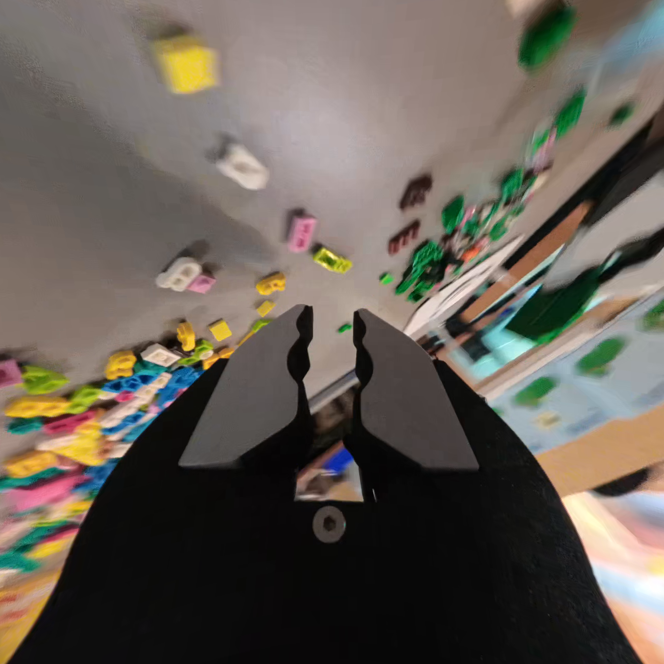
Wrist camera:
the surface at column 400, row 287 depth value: 270 millimeters
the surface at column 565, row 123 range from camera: 191 millimeters
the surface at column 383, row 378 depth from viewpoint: 86 millimeters
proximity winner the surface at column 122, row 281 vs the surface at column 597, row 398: The surface at column 122, row 281
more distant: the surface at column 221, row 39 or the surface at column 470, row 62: The surface at column 470, row 62
